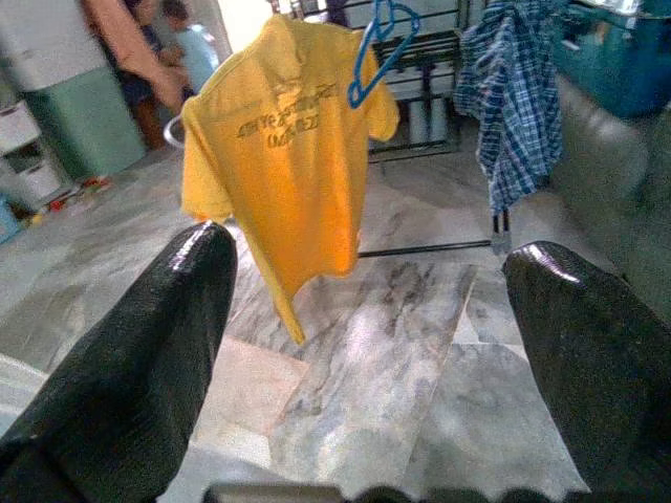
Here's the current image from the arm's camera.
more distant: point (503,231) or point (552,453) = point (503,231)
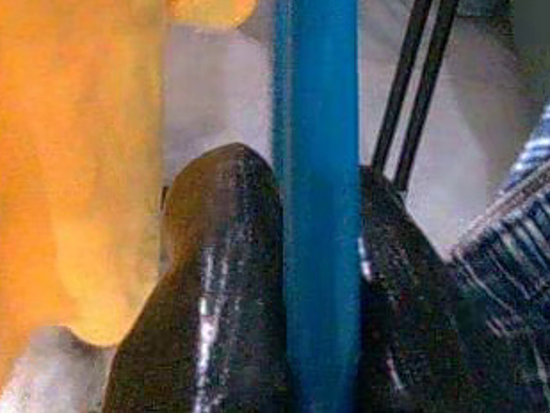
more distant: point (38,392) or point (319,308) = point (38,392)
